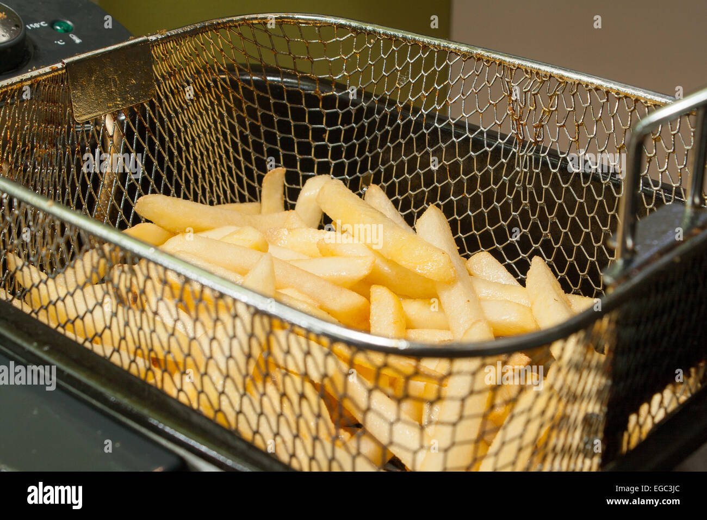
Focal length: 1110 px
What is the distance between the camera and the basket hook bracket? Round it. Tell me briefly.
Approximately 20 inches.
